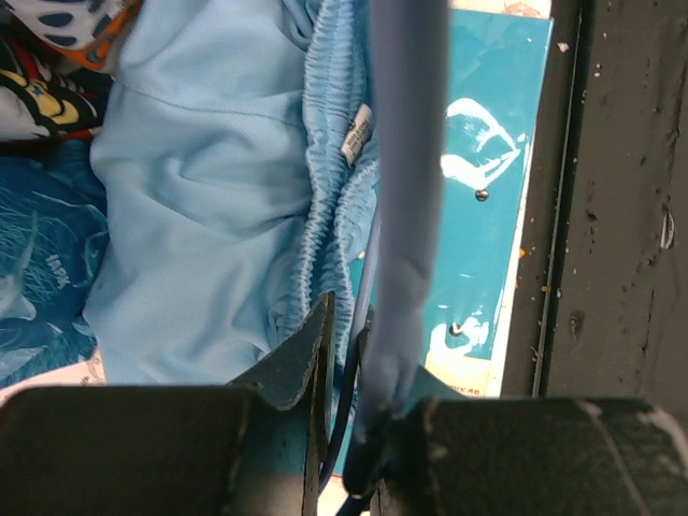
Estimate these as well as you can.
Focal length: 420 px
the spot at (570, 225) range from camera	28.5 centimetres
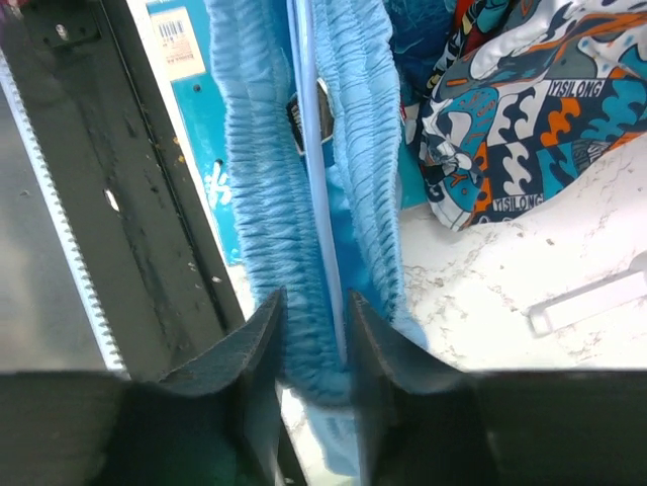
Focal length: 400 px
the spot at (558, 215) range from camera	49.6 centimetres
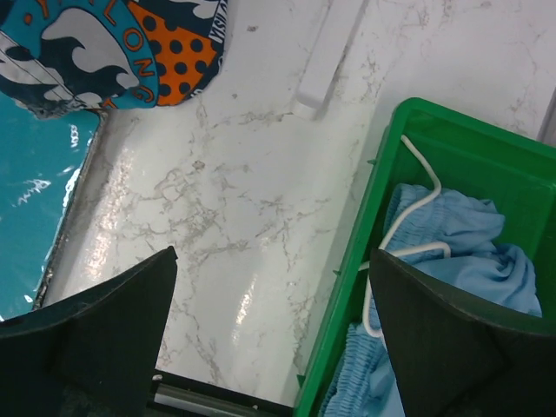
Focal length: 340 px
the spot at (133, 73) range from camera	30.8 centimetres
